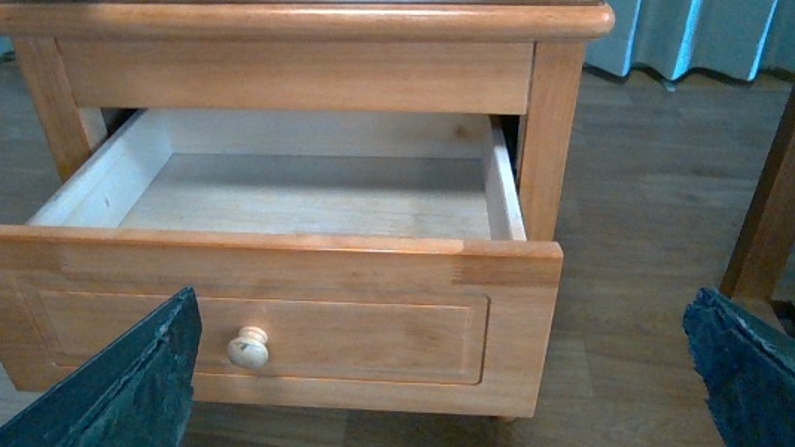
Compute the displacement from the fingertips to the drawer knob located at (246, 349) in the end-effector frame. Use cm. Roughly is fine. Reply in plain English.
The fingertips need to go 9 centimetres left, 20 centimetres down and 18 centimetres forward.
